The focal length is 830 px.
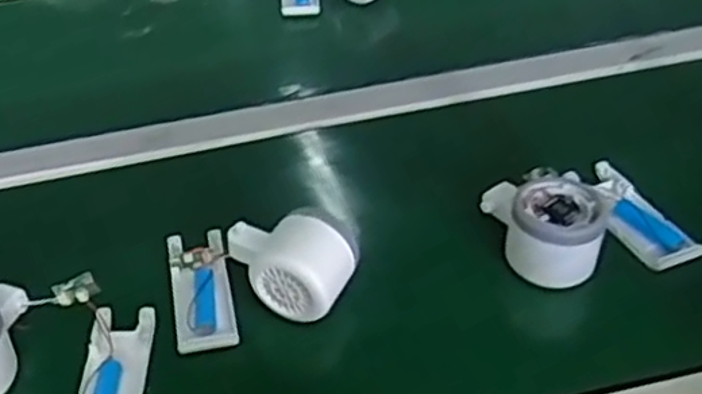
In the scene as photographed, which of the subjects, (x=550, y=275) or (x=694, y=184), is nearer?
(x=550, y=275)

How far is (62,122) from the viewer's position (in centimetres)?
85.4

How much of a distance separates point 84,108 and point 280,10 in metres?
0.233

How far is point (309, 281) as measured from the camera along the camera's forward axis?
0.524 meters

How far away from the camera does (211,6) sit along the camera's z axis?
86.0 centimetres

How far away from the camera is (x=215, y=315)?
0.548 m

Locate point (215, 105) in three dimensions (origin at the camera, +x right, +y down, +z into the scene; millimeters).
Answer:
(-147, -99, 885)

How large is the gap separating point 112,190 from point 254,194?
0.491ft

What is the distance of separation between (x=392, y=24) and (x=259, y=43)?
0.472ft

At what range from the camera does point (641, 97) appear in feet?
2.408

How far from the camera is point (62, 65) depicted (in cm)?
84.0

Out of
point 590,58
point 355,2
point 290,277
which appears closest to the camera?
point 290,277

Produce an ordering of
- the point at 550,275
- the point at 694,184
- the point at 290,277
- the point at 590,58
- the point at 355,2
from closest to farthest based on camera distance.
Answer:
the point at 290,277, the point at 550,275, the point at 694,184, the point at 590,58, the point at 355,2

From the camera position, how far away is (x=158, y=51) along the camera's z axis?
85.6cm

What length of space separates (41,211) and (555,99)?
1.680ft

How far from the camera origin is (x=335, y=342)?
0.583 meters

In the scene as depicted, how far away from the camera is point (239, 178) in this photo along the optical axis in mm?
823

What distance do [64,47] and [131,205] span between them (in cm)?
18.1

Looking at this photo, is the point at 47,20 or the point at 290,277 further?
the point at 47,20

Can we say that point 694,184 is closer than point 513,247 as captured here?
No

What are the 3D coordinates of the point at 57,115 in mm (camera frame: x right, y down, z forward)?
(-312, -86, 851)

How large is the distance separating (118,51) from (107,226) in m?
0.184

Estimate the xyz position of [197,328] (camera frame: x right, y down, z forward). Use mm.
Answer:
(-101, 86, 540)
